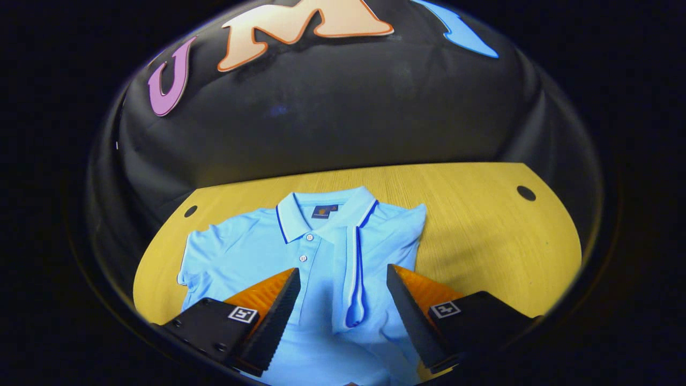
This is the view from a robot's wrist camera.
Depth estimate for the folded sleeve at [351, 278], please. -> About 164 mm.
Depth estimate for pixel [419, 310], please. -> About 68 mm.
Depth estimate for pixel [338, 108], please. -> About 271 mm.
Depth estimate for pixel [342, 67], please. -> About 211 mm.
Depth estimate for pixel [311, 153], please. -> About 345 mm.
